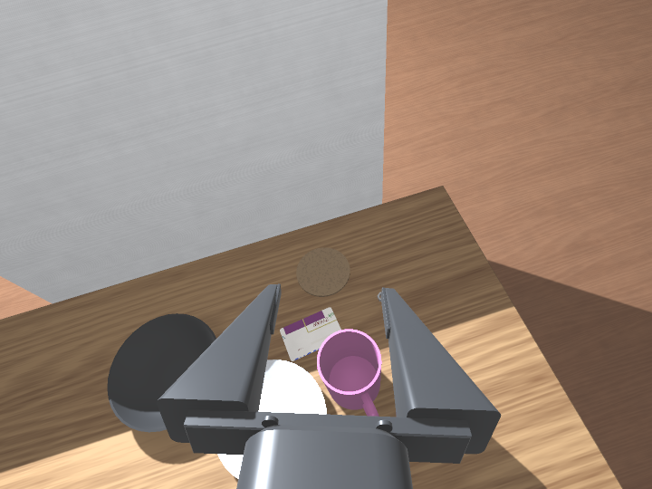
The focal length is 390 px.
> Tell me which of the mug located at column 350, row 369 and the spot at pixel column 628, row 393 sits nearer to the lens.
The mug located at column 350, row 369
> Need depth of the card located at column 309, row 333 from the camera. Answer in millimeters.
583 mm
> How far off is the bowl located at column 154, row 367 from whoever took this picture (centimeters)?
57.9 cm
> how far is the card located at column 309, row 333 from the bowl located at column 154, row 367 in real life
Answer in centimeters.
23.7 cm
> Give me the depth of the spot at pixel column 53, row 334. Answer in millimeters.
630 mm
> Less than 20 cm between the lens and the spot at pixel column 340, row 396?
Nope
